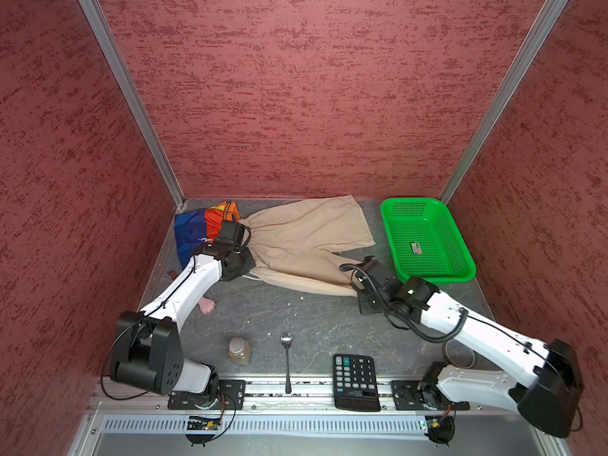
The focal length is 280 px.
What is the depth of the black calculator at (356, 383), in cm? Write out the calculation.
Edges: (335, 383), (378, 383)
Real span ≈ 11.9 cm
Span in pixels = 378 - 335 = 43 px
Distance = focal length × real span / span in pixels = 280 × 11.9 / 43 = 77.5 cm
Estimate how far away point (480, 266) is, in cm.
103.2
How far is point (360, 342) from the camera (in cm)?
85.0
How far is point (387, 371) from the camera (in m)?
0.800
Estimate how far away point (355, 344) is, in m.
0.846
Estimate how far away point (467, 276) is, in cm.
90.4
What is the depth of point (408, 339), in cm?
86.7
